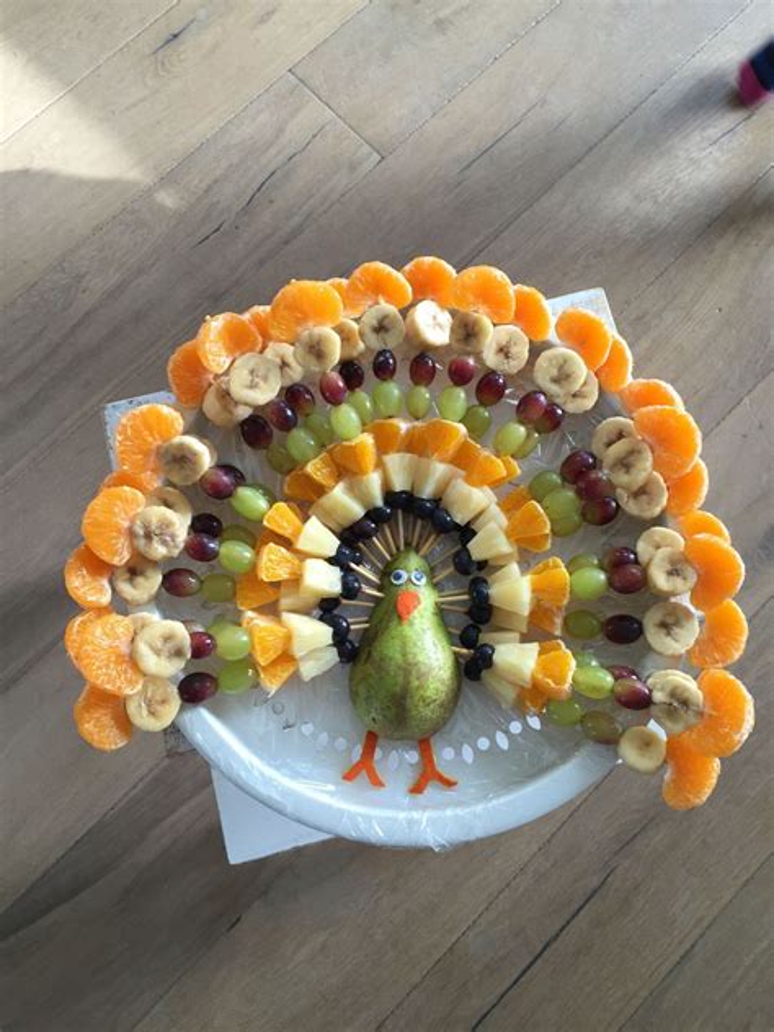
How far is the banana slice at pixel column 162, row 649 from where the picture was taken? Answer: 682 millimetres
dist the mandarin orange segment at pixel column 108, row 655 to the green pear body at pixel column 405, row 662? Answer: 155 millimetres
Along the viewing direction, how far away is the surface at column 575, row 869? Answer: 893 millimetres
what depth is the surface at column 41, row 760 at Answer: 894 millimetres
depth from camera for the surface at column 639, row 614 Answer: 726 millimetres
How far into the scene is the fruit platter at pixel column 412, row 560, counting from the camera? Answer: 718 millimetres
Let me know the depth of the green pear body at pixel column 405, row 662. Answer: 682 millimetres
